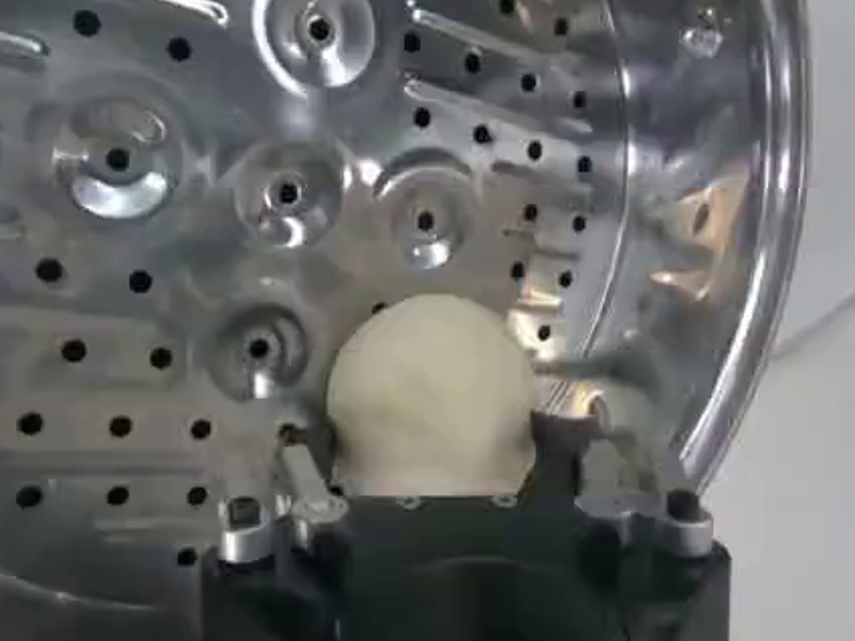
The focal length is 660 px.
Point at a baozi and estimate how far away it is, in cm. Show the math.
Position in the image: (431, 389)
Edges: (326, 396), (534, 396)
Apparent size = 534 - 326 = 208 px
Real size ~ 6.7 cm
Distance from the camera = focal length * real size / apparent size = 660 * 6.7 / 208 = 21.3 cm
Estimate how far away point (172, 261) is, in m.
0.199
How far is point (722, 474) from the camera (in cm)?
47.3
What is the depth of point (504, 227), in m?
0.247
